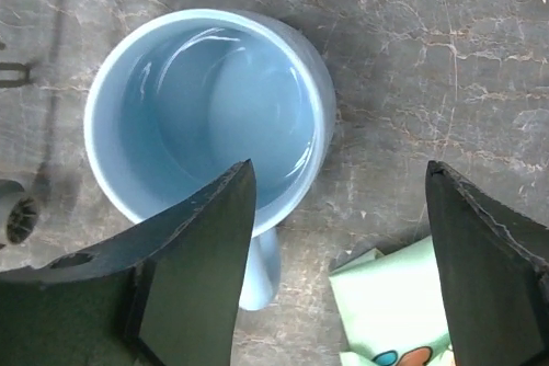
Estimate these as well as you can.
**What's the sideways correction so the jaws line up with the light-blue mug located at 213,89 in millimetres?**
left by 69 millimeters

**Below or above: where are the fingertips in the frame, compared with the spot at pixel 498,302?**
above

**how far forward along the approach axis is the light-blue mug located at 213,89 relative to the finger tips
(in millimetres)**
91 millimeters

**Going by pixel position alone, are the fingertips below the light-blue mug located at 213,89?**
yes

